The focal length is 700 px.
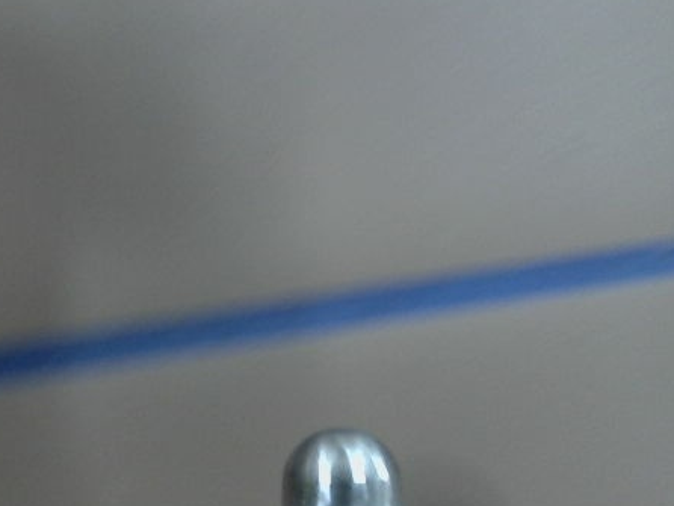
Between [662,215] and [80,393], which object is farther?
[662,215]

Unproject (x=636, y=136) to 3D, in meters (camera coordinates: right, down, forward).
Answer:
(0.078, -0.030, 0.191)

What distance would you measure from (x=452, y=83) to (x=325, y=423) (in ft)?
0.306

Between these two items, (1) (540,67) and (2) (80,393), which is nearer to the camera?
(2) (80,393)

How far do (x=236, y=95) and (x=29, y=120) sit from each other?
53 millimetres

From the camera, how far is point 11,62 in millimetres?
176

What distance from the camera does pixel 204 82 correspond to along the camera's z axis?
18.0 centimetres

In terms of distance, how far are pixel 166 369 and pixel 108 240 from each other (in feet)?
0.117

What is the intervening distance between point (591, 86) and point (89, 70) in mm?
130

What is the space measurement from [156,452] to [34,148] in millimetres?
82

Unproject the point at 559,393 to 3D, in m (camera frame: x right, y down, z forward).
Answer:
(0.057, 0.036, 0.181)

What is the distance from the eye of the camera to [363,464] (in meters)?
0.137

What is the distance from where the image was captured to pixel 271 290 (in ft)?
0.580

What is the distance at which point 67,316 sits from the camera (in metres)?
0.171

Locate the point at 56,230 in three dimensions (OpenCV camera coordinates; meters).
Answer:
(-0.070, -0.006, 0.173)

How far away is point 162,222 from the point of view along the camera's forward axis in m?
0.176

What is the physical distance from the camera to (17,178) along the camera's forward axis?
174mm

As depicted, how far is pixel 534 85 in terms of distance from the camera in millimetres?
190

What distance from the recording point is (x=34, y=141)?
17.5 centimetres

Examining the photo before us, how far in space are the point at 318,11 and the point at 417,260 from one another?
69 mm
